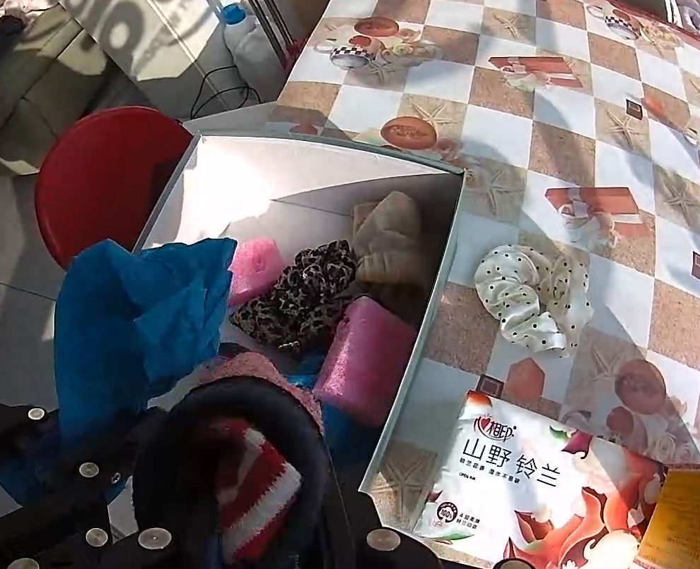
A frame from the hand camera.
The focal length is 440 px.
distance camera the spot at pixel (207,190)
It's about 34.5 cm away.
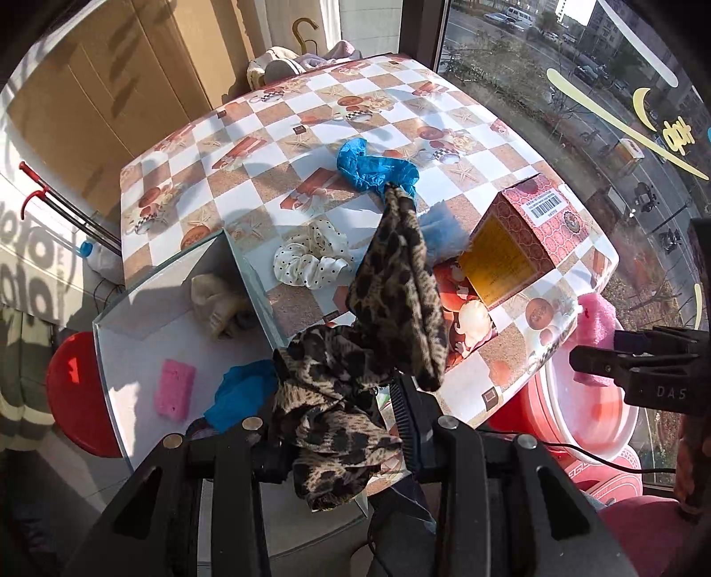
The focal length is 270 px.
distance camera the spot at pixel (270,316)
It's about 27.0 cm away.
